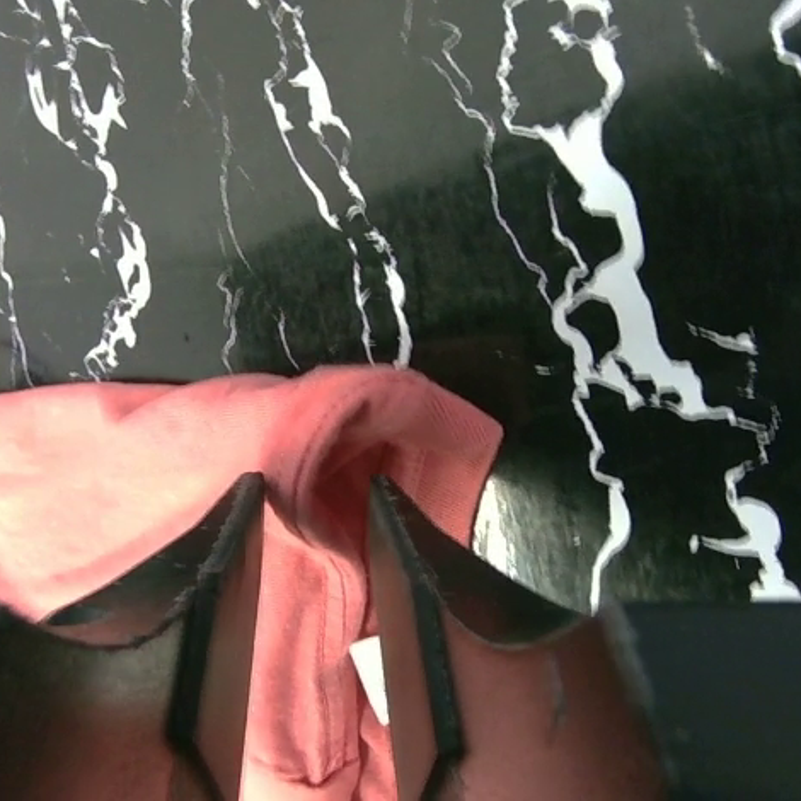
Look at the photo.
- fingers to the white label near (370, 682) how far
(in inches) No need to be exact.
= 3
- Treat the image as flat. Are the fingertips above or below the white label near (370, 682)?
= above
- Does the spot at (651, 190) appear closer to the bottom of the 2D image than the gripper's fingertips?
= no
